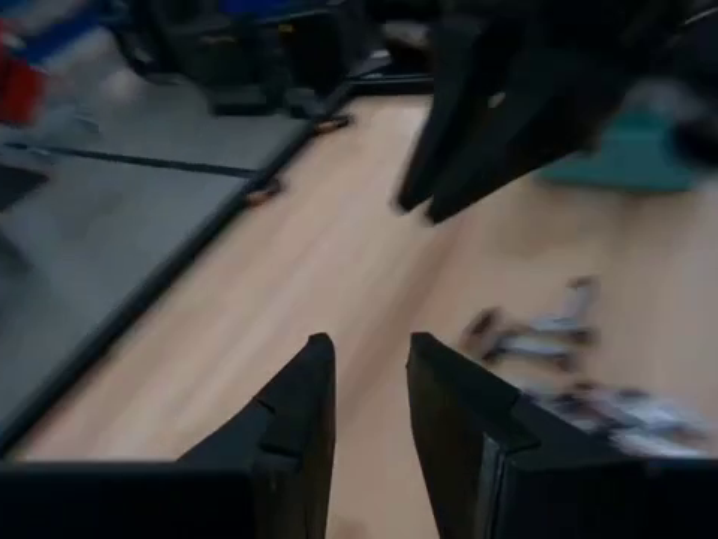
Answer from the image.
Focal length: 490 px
**Work out how far the spot at pixel <445, 139> is from the camera's viewpoint. In inches, please.**
8.3 inches

**State how much farther from the camera the spot at pixel <425, 253> is than the spot at pixel <355, 496>. In inches, please.**
5.6 inches

**the camera and the spot at pixel <442, 437> less than 7.5 inches apart? Write 1 for yes and 0 for no.**
1

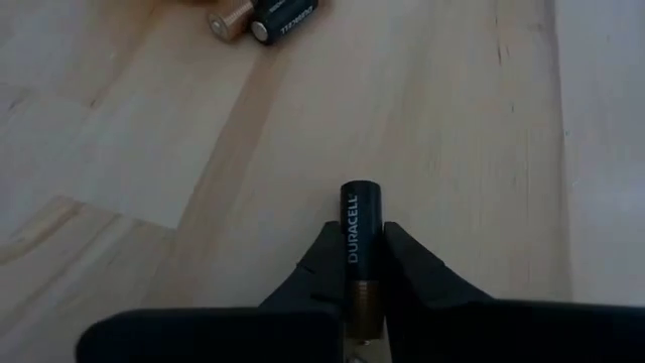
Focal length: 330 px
**Work out how far the spot at pixel <307, 54> is from the camera's viewpoint. In inches, please.**
5.3 inches

**State how much farther from the camera the spot at pixel <406, 32> is than the spot at pixel <260, 165>. In inches, please.**
1.3 inches

**the camera and the spot at pixel <215, 120> less than 2.8 inches apart? Write 1 for yes and 0 for no.**
0

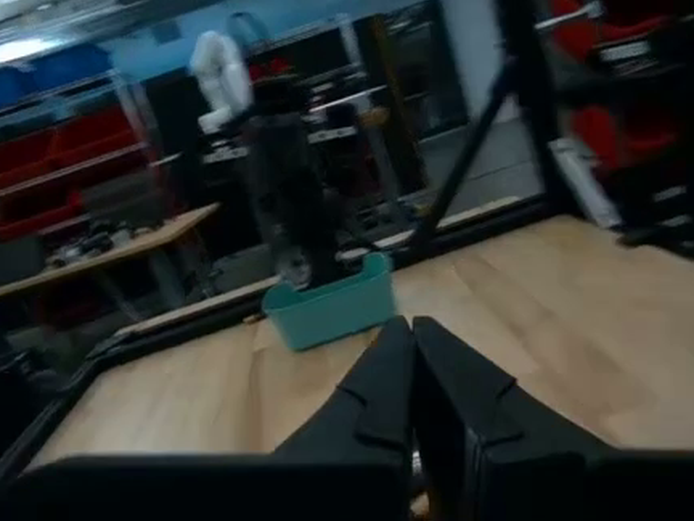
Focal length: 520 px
**Work out how far the spot at pixel <193, 221> is from the camera's viewpoint. In inches, please.**
110.2 inches

**State how much farther from the camera the spot at pixel <611, 15> is than the spot at pixel <693, 224>. In inches, please.**
20.0 inches

**the camera and the spot at pixel <534, 198> less than 58 inches apart? Write 1 for yes and 0 for no.**
1

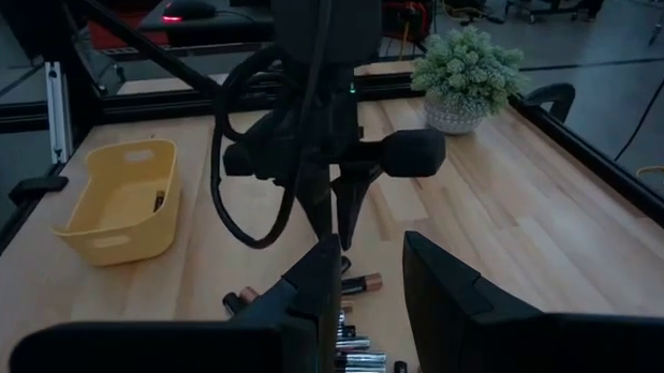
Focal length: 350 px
**Work out how far the spot at pixel <106, 39> is from the camera's viewpoint. In inches, please.**
87.2 inches

**the camera and the spot at pixel <14, 108> less than 40 inches apart? Write 1 for yes and 0 for no.**
1

